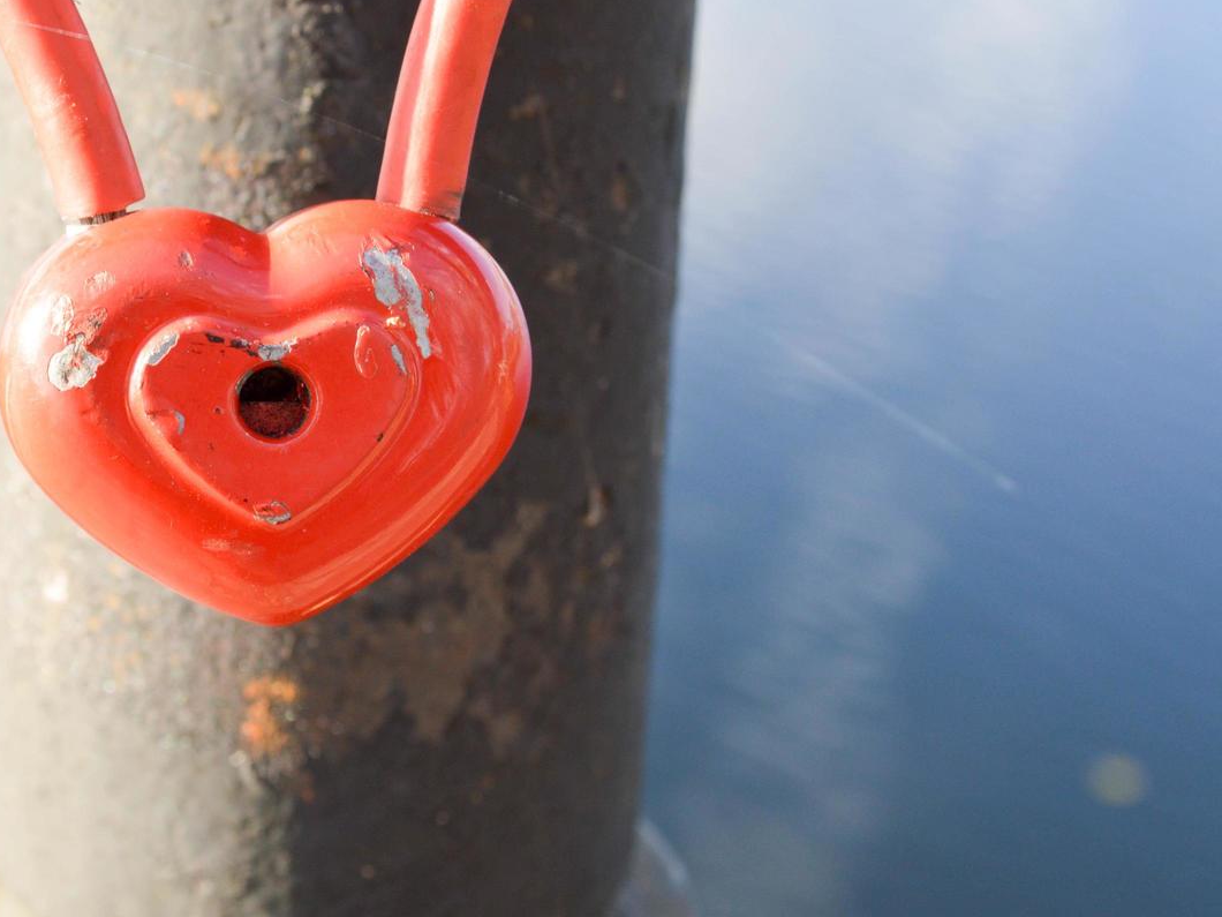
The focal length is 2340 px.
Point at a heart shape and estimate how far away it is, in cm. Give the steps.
Location: (263, 395)
Opposite edges: (2, 405), (528, 384)
Span in pixels = sqrt((528 - 2)^2 + (405 - 384)^2) = 526 px
Actual span ≈ 7.5 cm
Distance from the camera = focal length * actual span / span in pixels = 2340 * 7.5 / 526 = 33.4 cm
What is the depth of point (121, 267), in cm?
33.1
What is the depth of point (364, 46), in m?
0.42
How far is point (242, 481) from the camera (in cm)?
33.2
